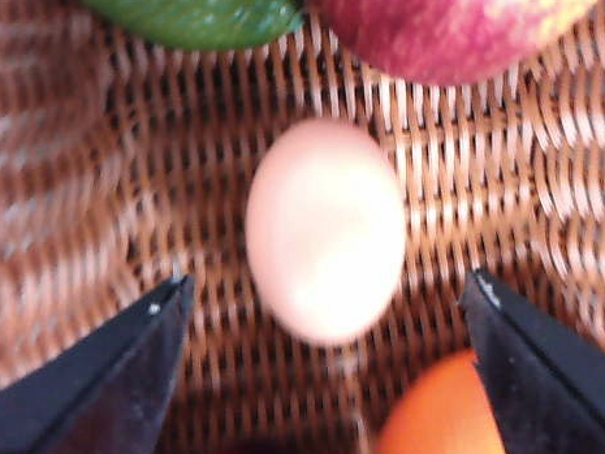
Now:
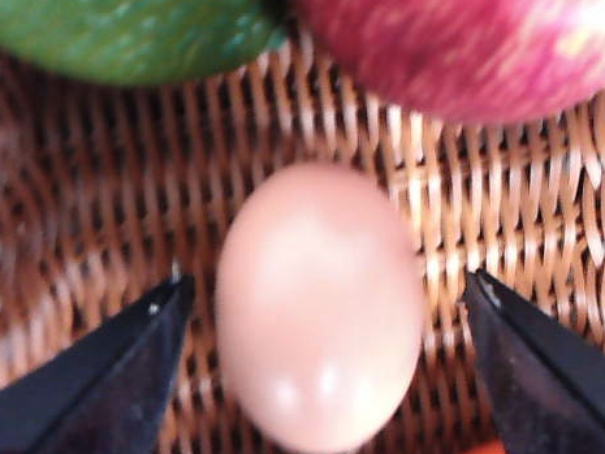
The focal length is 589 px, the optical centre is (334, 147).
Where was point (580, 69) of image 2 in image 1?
[504, 29]
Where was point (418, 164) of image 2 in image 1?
[403, 131]
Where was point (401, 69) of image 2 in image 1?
[386, 32]
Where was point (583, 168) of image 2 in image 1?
[534, 137]
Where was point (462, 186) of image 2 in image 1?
[438, 149]
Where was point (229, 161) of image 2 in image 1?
[255, 125]
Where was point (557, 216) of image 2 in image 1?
[514, 175]
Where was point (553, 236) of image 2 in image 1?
[511, 191]
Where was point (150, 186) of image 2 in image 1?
[193, 143]
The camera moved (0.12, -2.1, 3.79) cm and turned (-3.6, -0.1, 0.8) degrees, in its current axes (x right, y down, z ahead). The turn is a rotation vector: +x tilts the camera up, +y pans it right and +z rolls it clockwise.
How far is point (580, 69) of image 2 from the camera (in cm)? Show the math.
Same point in image 1: (504, 29)
Lens distortion: small
With the camera's turn undone = (504, 29) rotated by (3.6, 0.1, -0.8) degrees = (506, -13)
Disparity in y = -13 − 69 = -82 px
Pixels from centre = -13 − 147 = -160 px
Depth = (focal length × move down − pixels from centre × move ahead) ÷ disparity = (589 × (-2.1) − (-160) × 3.79) ÷ (-82) = (-1236.9 − (-606.4)) ÷ (-82) = -630.5 ÷ (-82) = 7.7 cm
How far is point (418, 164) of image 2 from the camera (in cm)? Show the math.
Same point in image 1: (403, 131)
Lens distortion: small
With the camera's turn undone = (403, 131) rotated by (3.6, 0.1, -0.8) degrees = (404, 93)
Disparity in y = 93 − 164 = -71 px
Pixels from centre = 93 − 147 = -54 px
Depth = (focal length × move down − pixels from centre × move ahead) ÷ disparity = (589 × (-2.1) − (-54) × 3.79) ÷ (-71) = (-1236.9 − (-204.66)) ÷ (-71) = -1032.24 ÷ (-71) = 14.5 cm
